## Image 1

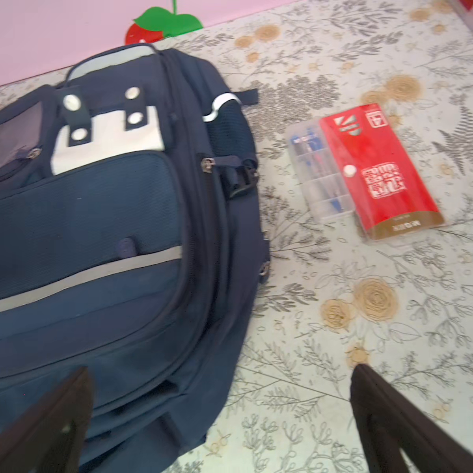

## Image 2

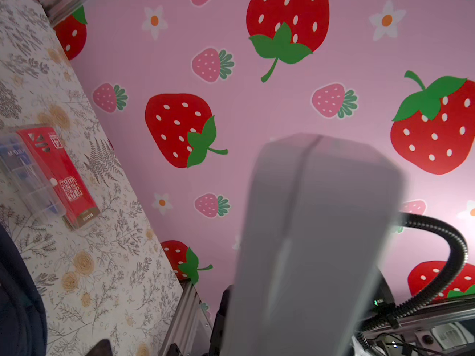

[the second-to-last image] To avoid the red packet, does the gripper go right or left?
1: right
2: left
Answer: 2
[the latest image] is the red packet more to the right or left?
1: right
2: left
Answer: 2
